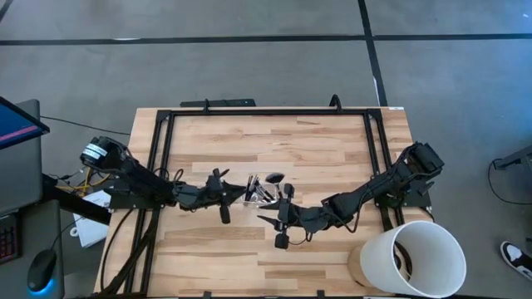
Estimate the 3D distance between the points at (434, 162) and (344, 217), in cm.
26.0
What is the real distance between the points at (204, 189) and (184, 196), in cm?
9.6
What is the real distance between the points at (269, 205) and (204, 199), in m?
0.21
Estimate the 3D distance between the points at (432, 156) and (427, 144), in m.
0.03
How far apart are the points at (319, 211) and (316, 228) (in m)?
0.04
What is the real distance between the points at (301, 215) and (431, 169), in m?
0.35
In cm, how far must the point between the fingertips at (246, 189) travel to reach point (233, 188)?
4.6
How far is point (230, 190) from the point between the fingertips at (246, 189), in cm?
5.3
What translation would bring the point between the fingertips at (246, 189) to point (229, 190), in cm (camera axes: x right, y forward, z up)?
-5.6, -0.1, -0.3
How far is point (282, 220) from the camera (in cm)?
70.0
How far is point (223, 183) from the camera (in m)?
0.88
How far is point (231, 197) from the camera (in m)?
0.85
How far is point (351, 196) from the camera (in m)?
0.70
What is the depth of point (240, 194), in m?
0.87
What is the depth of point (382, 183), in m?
0.67
